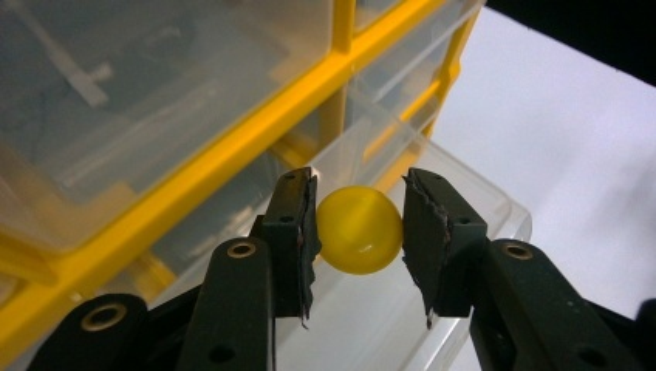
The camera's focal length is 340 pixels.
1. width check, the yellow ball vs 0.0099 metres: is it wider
yep
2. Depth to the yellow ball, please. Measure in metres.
0.089
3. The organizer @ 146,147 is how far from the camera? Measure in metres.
0.091
